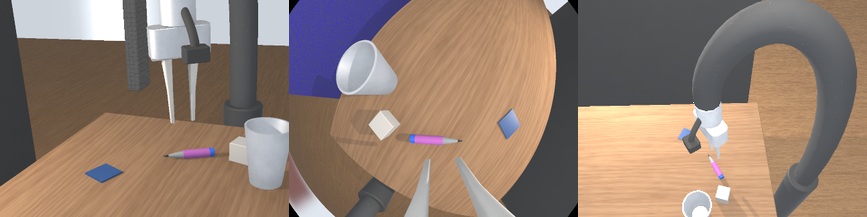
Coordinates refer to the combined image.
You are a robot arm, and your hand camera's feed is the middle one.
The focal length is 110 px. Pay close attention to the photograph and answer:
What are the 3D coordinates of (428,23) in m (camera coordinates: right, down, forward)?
(-0.011, -0.192, 0.189)

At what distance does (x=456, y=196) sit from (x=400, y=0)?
0.86m

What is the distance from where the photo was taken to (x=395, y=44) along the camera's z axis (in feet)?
0.63

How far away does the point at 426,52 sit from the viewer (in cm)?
18.9

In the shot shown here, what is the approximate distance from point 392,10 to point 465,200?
0.85m

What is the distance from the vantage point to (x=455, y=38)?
0.19 metres

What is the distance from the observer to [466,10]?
0.610 feet

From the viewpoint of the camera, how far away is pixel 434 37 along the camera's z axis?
7.43 inches

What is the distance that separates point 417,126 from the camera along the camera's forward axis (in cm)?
19.0

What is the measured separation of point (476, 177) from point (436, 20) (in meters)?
0.36

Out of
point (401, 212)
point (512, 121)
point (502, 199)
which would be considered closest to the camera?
point (512, 121)

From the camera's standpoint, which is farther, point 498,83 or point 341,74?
point 498,83

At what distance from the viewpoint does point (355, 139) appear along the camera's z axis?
0.638ft

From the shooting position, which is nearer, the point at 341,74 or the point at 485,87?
the point at 341,74

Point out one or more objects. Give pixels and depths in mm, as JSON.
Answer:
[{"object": "cup", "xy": [361, 68], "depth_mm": 140}, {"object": "marker", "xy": [431, 139], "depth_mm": 174}, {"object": "cube", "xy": [384, 124], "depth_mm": 156}, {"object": "tile", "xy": [509, 124], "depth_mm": 182}]

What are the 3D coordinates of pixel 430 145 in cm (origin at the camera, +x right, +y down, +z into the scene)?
(-0.5, 6.9, 18.9)

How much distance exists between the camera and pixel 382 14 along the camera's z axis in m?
0.36

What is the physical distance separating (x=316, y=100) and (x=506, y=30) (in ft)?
6.99
